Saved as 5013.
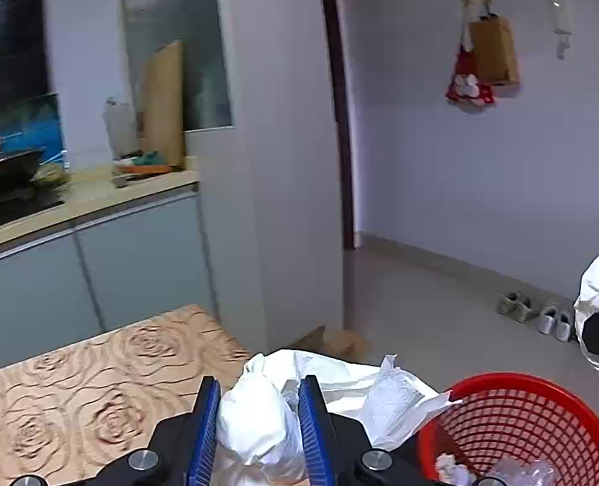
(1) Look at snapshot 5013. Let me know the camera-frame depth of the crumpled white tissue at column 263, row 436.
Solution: About 9 centimeters.
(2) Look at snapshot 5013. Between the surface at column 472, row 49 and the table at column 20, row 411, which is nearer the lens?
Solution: The table at column 20, row 411.
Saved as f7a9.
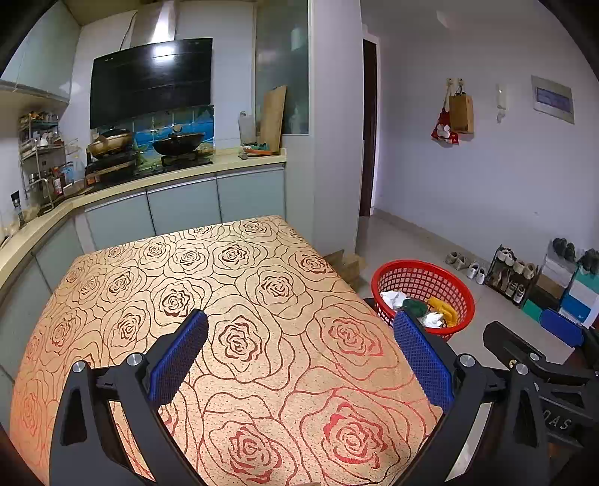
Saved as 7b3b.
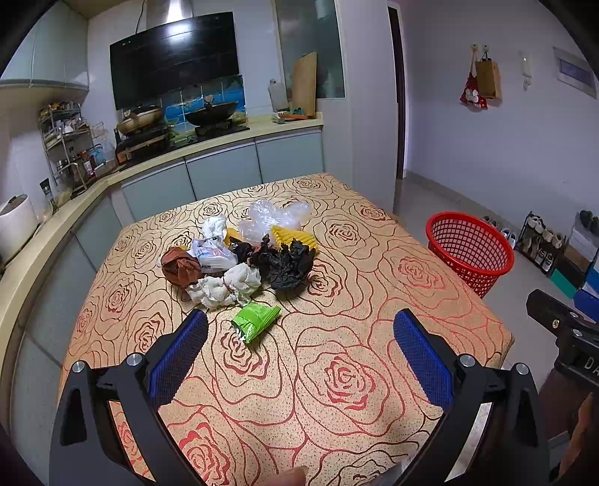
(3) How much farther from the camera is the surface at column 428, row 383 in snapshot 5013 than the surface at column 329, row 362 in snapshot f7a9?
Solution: 102 centimeters.
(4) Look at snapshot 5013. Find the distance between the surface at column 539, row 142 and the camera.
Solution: About 153 centimeters.
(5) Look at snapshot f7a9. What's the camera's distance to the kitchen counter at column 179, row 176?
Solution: About 95 centimeters.
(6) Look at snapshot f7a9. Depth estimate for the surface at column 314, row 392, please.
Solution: About 21 centimeters.
